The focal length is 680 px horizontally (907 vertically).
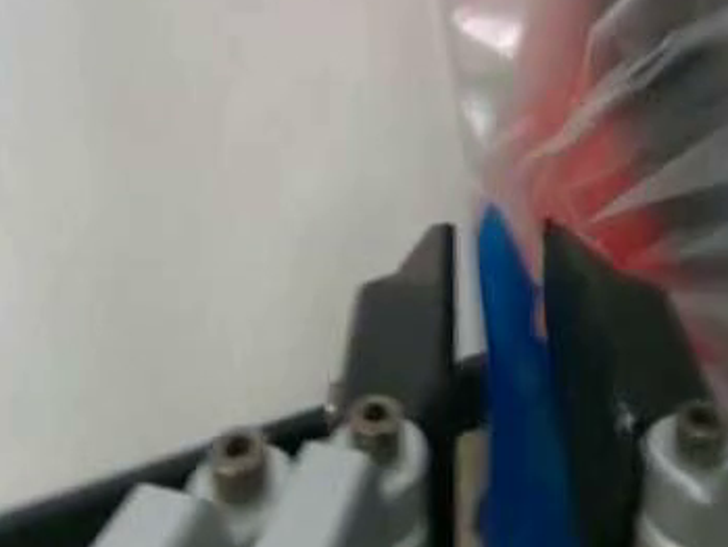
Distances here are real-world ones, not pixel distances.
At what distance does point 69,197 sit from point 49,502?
188 millimetres

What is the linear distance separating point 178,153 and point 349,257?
0.120 metres

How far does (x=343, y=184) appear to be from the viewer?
44.4cm

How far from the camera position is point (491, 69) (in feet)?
1.328

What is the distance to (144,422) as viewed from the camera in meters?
0.501

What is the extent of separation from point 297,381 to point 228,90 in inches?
6.71

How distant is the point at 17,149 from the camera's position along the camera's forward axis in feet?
1.351

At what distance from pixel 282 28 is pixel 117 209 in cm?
13.3

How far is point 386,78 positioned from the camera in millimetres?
418

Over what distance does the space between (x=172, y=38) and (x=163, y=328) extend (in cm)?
15.0

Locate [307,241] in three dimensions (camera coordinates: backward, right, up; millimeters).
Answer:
(-457, -36, 16)

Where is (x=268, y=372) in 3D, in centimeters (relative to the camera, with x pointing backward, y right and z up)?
(-49.7, -6.7, -5.3)

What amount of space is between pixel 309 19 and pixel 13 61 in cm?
16.1

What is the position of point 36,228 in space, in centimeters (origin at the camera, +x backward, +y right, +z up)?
(-43.2, -19.6, 2.1)

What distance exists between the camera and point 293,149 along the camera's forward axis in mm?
430

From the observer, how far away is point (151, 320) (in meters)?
0.468

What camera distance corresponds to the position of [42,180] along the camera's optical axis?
420 mm

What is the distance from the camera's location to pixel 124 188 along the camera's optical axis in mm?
428
